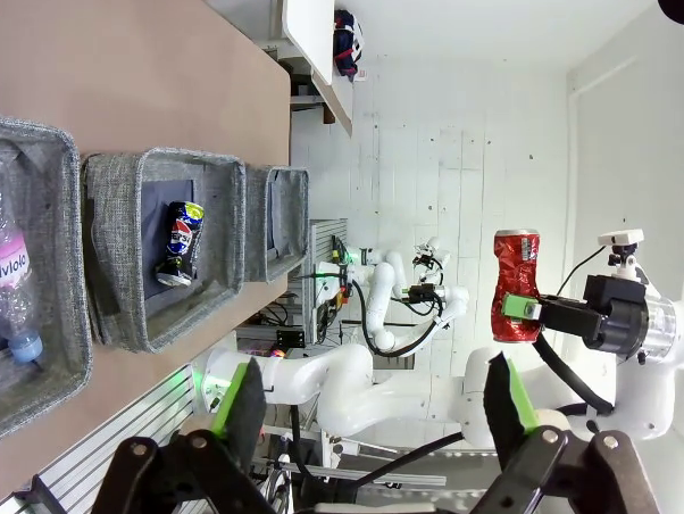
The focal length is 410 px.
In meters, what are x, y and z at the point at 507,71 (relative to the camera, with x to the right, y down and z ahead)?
(1.413, -1.605, 3.107)

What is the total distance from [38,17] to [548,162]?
3589 mm

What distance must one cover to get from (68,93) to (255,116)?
0.528 m

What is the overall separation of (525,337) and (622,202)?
2487mm

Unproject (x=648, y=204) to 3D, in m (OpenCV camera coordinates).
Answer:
(1.781, -0.314, 1.922)

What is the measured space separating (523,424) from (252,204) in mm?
672

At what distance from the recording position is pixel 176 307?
555mm

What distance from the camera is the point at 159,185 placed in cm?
52.4

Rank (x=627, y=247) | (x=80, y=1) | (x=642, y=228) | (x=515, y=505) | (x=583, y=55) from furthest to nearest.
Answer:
(x=583, y=55) > (x=642, y=228) > (x=627, y=247) > (x=80, y=1) > (x=515, y=505)

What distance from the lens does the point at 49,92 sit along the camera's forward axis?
0.315m

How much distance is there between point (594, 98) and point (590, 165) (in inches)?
20.73

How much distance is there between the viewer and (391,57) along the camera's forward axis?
3296 millimetres

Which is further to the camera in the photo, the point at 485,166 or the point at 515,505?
the point at 485,166

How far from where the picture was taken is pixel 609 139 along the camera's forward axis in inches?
93.38

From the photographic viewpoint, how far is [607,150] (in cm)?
242.1

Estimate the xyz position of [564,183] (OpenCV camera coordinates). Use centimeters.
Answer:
(190.2, -63.4, 314.9)

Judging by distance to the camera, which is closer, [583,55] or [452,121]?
[583,55]

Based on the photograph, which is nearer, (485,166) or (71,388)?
(71,388)

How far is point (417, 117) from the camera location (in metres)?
3.342

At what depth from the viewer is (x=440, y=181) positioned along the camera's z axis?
3.373 meters

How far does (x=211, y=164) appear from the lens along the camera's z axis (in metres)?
0.595

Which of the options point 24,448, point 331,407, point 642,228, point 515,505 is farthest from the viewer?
point 642,228

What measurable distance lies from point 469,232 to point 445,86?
4.163 ft
